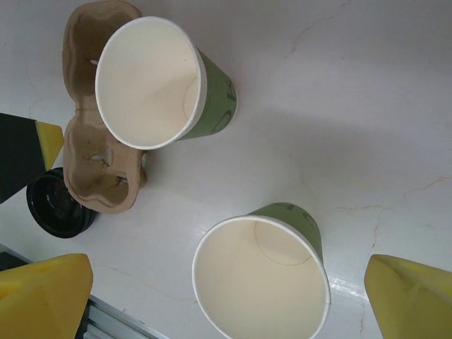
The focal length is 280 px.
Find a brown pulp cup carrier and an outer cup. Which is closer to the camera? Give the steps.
Brown pulp cup carrier: pixel (104, 173), depth ~ 34.2 cm
Outer cup: pixel (150, 109), depth ~ 24.8 cm
Depths: 24.8 < 34.2
Closer: outer cup
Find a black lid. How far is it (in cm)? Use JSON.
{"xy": [61, 217], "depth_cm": 36.0}
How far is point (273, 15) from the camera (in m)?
0.256
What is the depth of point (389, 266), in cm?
8.1
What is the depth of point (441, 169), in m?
0.218
